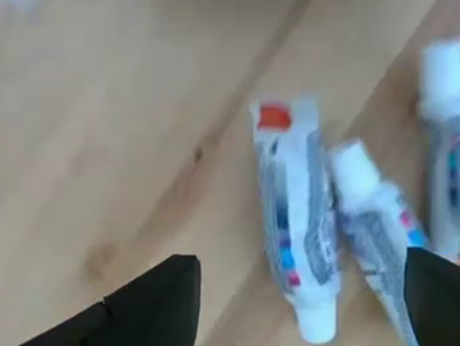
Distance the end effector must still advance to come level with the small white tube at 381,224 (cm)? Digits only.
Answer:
6.6
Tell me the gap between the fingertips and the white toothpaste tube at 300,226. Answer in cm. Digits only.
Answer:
5.9
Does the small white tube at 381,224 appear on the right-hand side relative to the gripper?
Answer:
yes
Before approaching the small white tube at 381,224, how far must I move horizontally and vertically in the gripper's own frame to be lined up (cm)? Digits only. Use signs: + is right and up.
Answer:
[3.9, -2.0]
